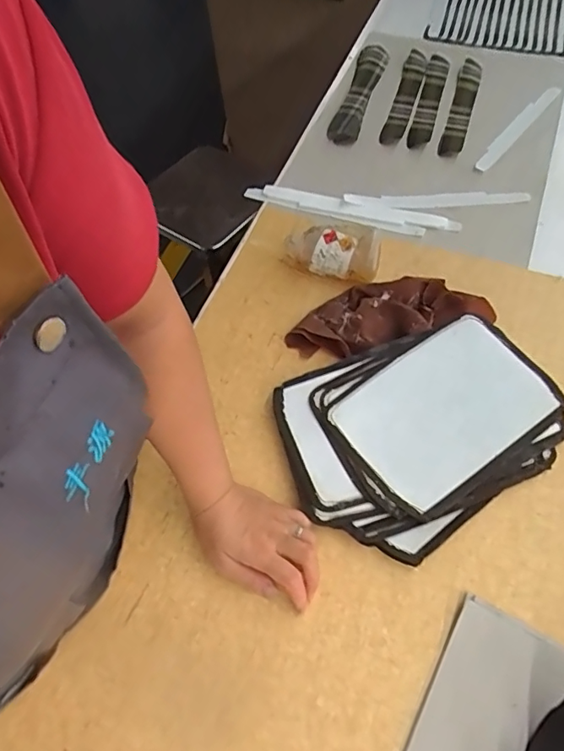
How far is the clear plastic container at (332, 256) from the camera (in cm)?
65.7
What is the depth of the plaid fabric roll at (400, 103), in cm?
87.3
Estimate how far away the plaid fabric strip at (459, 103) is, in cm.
87.0
